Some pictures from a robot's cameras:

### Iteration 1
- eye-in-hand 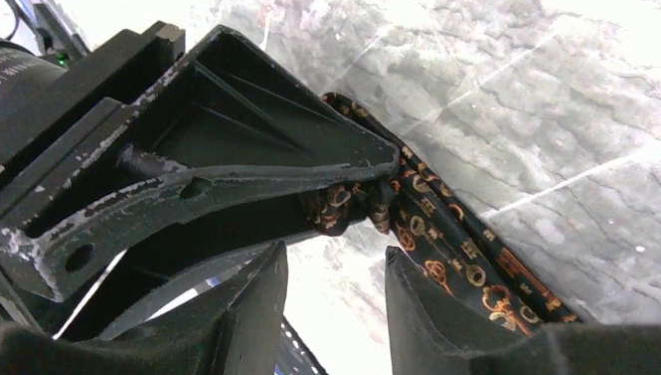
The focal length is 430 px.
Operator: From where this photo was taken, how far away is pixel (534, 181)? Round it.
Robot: Roughly 13 cm.
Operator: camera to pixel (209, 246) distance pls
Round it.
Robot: Close to 16 cm.
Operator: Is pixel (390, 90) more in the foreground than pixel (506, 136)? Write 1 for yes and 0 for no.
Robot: 0
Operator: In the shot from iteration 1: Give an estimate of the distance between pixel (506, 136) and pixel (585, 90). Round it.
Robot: About 3 cm, straight-line.
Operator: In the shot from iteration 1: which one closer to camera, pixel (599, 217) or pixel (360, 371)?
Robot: That's pixel (599, 217).

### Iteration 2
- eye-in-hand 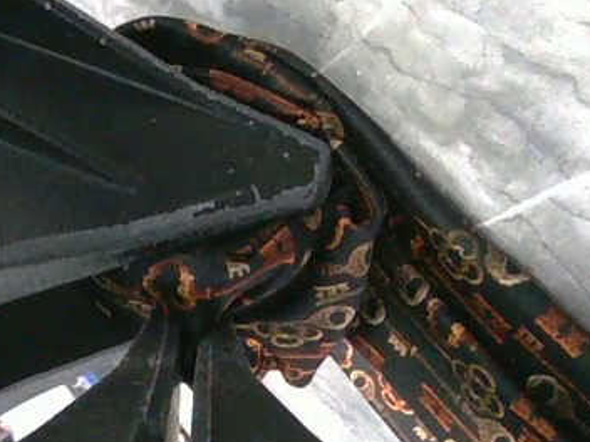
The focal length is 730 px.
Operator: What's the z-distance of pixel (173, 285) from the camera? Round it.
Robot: Approximately 13 cm.
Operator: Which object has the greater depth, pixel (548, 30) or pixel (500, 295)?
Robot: Pixel (500, 295) is farther.
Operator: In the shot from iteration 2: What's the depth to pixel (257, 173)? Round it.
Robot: 13 cm, roughly.
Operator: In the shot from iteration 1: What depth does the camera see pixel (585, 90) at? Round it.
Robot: It's 11 cm away.
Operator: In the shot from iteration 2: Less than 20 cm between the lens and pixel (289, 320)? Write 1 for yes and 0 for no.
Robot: 1
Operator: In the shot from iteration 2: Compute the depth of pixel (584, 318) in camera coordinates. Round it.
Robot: Around 13 cm.
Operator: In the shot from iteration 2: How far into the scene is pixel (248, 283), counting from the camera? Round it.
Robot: Roughly 13 cm.
